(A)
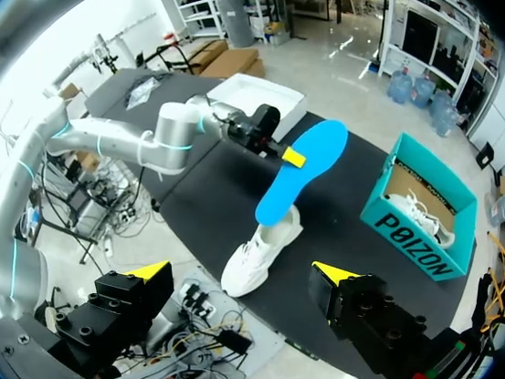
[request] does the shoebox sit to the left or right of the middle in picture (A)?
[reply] right
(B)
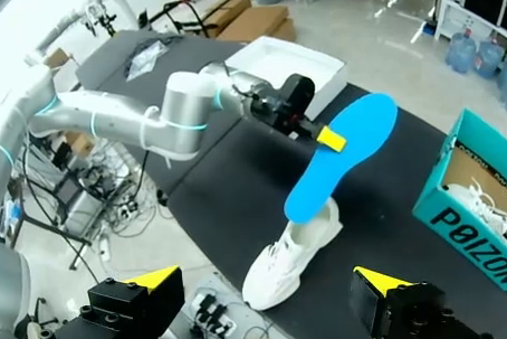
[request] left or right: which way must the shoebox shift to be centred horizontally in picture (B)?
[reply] left
